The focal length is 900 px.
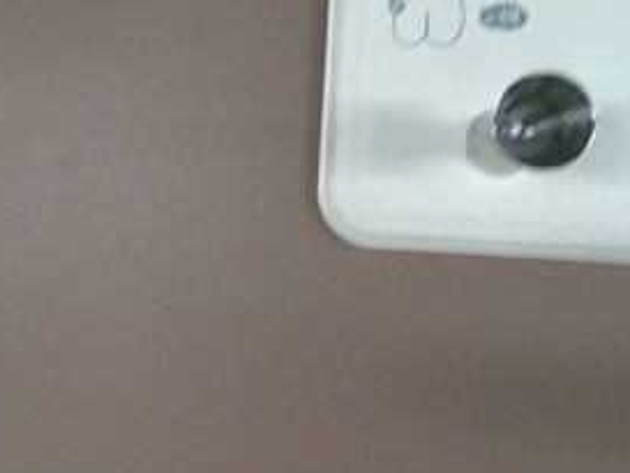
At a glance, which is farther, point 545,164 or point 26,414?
point 26,414

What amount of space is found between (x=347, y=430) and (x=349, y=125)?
0.19 meters

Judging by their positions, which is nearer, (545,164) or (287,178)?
(545,164)

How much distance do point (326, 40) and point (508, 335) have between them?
212mm

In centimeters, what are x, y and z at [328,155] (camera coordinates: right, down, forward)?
(0.7, -4.9, 55.3)

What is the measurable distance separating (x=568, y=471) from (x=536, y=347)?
3.09 inches

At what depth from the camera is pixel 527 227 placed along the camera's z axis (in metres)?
0.55

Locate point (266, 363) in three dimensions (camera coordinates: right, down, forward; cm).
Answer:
(-3.1, 7.9, 55.9)

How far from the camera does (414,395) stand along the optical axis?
1.828ft

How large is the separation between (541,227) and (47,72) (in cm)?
32.1

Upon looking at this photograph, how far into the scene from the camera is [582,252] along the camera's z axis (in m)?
0.55

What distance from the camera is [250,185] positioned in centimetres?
55.7

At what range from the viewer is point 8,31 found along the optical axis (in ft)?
1.83

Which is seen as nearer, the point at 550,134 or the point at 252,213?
the point at 550,134

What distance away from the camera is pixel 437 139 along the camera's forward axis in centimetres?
55.1

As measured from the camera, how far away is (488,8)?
0.55 meters

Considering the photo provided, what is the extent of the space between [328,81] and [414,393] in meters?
0.20

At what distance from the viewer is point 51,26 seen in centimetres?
55.8

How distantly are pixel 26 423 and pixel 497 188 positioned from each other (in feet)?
1.09

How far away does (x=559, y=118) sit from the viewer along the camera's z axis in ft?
1.43

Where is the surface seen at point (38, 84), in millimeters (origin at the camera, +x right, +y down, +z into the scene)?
(-177, -97, 559)
